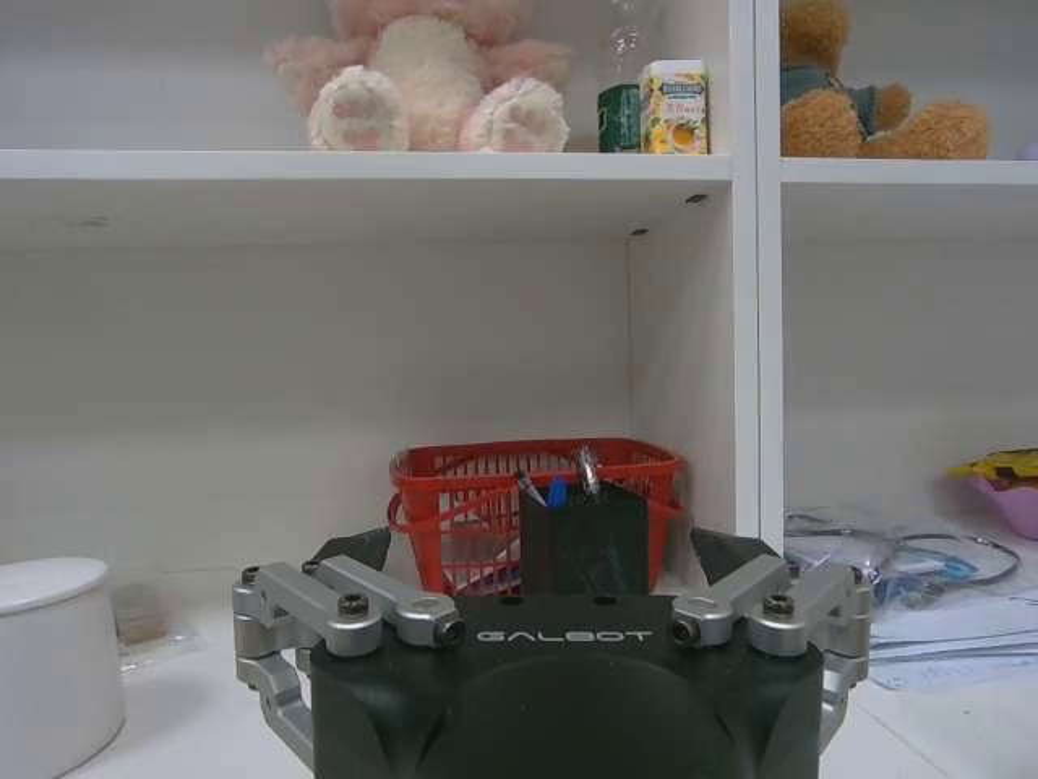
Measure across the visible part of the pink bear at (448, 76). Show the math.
Real size ≈ 24.1 cm
Opposite edges: (279, 76), (568, 76)
Size in the image = 568 − 279 = 289 px
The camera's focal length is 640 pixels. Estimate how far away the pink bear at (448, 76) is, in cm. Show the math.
Distance = focal length × real size / size in the image = 640 × 24.1 / 289 = 53.4 cm
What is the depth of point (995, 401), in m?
0.759
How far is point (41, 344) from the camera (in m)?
0.613
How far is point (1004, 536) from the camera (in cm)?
66.8
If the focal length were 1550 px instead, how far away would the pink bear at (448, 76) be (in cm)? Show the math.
Distance = focal length × real size / size in the image = 1550 × 24.1 / 289 = 129.3 cm
